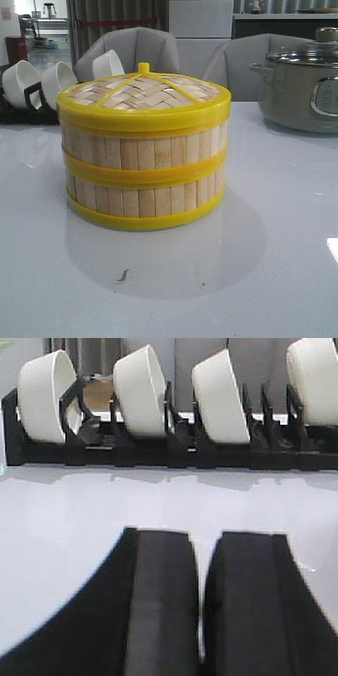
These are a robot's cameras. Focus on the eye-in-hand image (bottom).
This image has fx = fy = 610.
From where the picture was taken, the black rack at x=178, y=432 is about 0.747 metres away.
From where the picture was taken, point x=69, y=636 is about 0.084 metres away.
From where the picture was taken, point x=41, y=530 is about 0.582 metres away.
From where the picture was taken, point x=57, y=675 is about 0.077 metres away.
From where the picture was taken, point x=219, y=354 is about 0.711 metres away.
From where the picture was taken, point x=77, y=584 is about 0.500 metres away.
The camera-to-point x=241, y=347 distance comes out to 1.520 metres.
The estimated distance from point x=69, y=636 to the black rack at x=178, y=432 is 0.672 metres.
